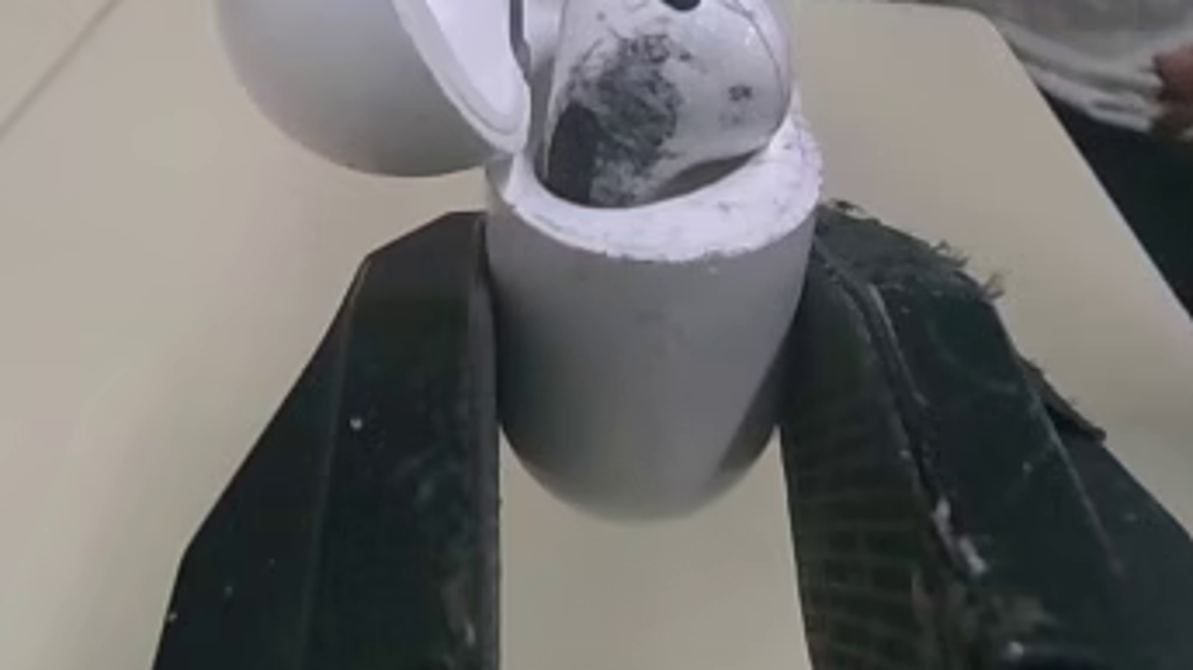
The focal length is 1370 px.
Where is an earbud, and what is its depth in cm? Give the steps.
Location: (674, 71)
Edge pixels: (553, 71), (788, 71)
Span in pixels = 788 - 553 = 235 px
True span: about 1.3 cm
Depth = focal length * true span / span in pixels = 1370 * 1.3 / 235 = 7.6 cm
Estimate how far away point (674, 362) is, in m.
0.077
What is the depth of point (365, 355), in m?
0.074
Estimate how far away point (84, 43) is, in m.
0.521
